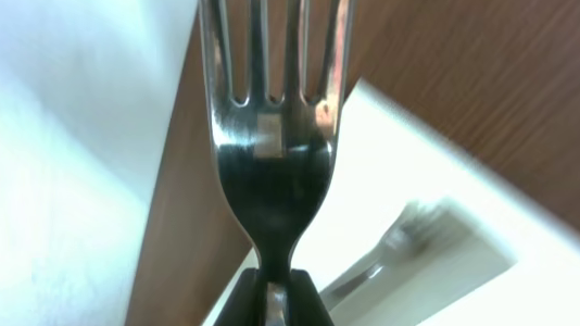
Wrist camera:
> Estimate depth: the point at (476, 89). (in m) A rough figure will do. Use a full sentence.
Seen from the camera, the point at (476, 89) lies at a depth of 0.20 meters.
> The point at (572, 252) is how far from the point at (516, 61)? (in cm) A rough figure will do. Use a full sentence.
The actual distance between the point at (516, 61) and the point at (572, 252) is close to 11 centimeters.
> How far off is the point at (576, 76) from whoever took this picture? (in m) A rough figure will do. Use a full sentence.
The distance between the lens and the point at (576, 76) is 0.18 meters.
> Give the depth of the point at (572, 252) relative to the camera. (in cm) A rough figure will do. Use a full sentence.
Along the camera's viewing axis, the point at (572, 252) is 20 centimeters out.
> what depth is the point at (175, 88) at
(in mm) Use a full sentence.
The point at (175, 88) has a depth from the camera of 349 millimeters.
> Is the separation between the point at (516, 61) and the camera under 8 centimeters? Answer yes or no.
No.
